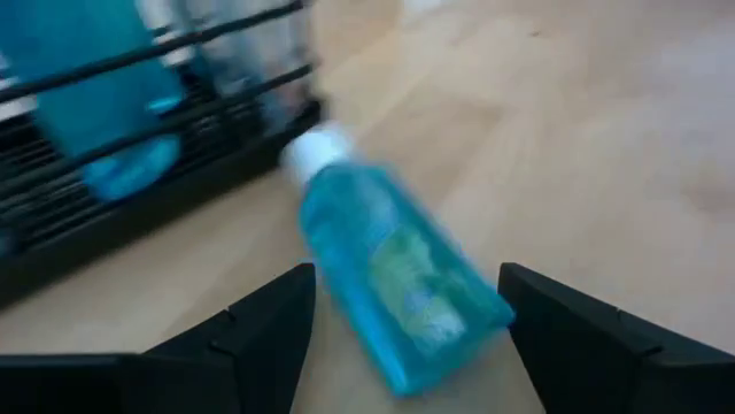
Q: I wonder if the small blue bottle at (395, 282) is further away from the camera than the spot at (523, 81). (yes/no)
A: No.
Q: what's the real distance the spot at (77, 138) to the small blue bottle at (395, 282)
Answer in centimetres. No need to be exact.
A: ~10 cm.
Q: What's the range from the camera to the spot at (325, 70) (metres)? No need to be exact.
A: ~0.21 m.
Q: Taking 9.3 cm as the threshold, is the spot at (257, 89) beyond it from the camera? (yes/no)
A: Yes.
